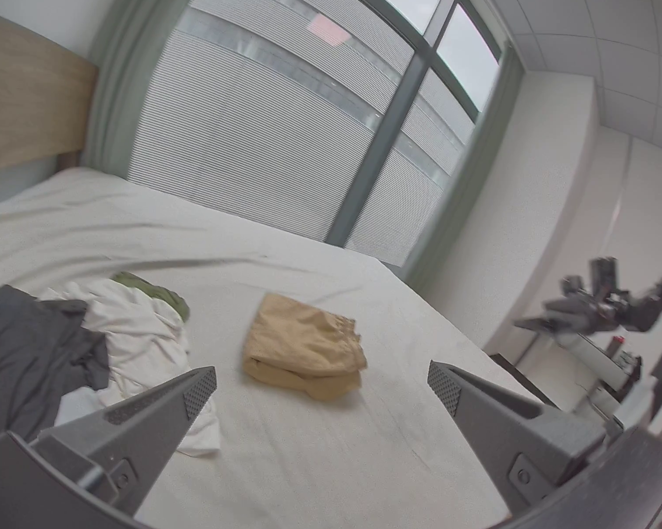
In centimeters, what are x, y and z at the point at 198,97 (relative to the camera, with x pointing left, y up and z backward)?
(65.6, 84.0, -85.3)

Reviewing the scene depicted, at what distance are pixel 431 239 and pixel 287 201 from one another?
3.953 feet

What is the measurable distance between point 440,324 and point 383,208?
2.957ft

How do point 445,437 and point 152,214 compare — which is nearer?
point 445,437

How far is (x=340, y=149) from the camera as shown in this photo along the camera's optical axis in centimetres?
135.0

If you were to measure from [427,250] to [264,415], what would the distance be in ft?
5.916

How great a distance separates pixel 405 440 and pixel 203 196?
1317 millimetres

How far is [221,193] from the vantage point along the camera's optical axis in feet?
3.723

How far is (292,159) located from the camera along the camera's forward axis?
1.243m

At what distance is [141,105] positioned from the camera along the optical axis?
66.2 cm

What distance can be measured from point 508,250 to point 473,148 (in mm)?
883

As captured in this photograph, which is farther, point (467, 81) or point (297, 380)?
point (467, 81)

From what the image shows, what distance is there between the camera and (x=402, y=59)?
1188 mm

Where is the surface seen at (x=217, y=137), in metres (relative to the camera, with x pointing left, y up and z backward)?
(0.588, 0.661, -0.996)

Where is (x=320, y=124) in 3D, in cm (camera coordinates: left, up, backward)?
(5.2, 83.2, -121.1)

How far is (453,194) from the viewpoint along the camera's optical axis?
1.684 metres

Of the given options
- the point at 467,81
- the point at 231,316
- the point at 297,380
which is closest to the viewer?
the point at 297,380

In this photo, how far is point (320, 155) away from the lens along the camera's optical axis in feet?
4.298

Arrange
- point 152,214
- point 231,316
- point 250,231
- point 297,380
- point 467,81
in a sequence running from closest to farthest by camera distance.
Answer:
point 297,380 → point 231,316 → point 152,214 → point 250,231 → point 467,81

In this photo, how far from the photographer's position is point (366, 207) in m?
1.536

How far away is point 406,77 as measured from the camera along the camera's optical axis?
4.132 ft

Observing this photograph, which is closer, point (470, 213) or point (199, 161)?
point (199, 161)

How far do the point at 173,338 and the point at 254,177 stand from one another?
42.95 inches
